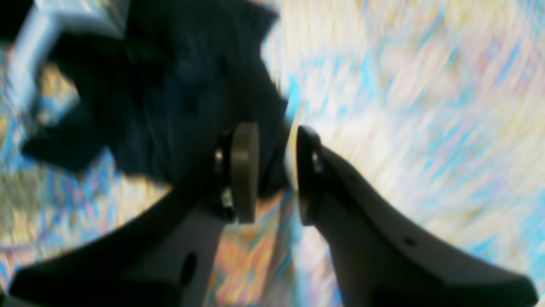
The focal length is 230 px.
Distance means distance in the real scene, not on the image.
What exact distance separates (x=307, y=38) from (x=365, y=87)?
0.087 meters

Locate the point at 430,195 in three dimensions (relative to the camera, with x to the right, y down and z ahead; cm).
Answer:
(13.3, 3.5, 19.5)

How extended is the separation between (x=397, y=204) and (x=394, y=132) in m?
0.065

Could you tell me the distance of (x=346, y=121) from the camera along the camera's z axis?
8.84 inches

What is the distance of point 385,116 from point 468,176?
0.084 meters

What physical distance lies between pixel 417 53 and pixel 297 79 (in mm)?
123

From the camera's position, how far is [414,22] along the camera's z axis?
24.4 centimetres

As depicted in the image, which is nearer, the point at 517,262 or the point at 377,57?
the point at 517,262

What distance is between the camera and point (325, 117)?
22.9 centimetres

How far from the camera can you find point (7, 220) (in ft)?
0.812

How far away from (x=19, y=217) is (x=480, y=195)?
449 mm

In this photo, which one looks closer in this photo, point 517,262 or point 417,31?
point 517,262

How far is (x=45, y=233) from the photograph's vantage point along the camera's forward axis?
23.7cm

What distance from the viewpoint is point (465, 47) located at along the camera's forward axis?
22.8cm

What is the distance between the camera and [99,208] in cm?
23.7

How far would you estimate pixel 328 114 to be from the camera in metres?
0.230

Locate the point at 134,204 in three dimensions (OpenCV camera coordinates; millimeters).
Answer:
(-133, 48, 223)

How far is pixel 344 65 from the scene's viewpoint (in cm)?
24.2

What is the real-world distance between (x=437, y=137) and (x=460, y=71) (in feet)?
0.241

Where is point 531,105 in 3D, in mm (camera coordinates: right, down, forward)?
(231, -44, 204)
